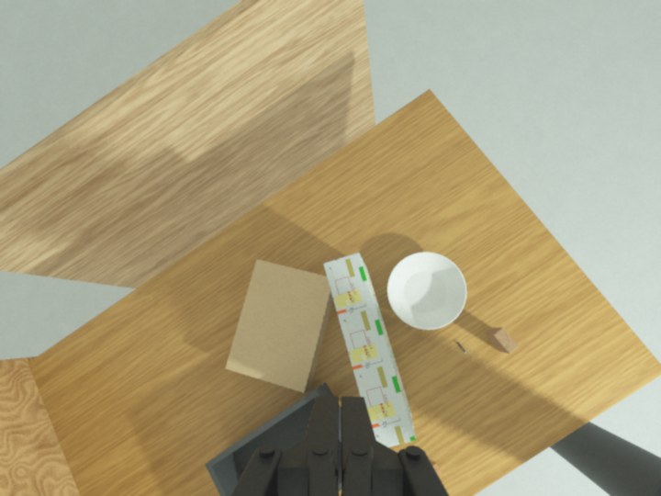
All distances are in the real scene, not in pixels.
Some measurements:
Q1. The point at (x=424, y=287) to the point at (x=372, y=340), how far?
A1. 178 mm.

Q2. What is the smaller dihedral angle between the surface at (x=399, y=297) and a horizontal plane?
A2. 48 degrees.

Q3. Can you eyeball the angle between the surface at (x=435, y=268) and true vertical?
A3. 42 degrees.

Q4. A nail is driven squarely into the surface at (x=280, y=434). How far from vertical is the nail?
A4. 0 degrees.

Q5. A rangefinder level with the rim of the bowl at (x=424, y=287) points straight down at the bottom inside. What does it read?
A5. 30 mm.

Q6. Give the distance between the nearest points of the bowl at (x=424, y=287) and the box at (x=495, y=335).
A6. 47 mm.

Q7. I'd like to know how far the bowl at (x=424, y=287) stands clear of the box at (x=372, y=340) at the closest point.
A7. 18 mm.

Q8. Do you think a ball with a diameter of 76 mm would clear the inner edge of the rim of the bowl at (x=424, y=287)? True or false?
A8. True.

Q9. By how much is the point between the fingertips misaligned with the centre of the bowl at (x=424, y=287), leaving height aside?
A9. 108 mm.

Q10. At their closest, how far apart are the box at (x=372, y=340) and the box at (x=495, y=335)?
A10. 135 mm.

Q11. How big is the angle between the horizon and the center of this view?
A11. 76 degrees.

